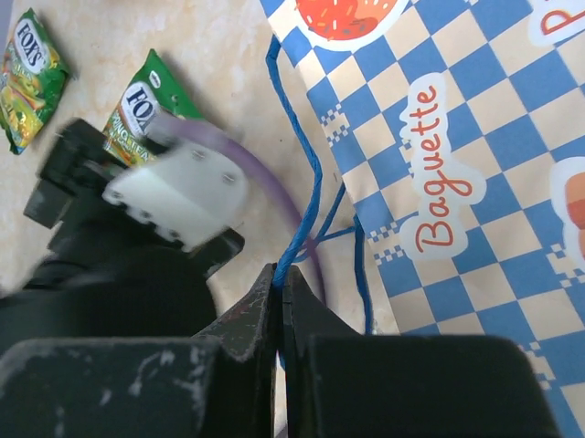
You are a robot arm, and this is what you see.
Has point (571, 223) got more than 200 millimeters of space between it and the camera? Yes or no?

no

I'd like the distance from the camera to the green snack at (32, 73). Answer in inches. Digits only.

17.3

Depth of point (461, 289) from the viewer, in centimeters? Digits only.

12.9

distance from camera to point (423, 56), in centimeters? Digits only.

12.4

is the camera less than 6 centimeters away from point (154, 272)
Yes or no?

no

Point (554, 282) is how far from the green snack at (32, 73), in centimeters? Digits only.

55.9

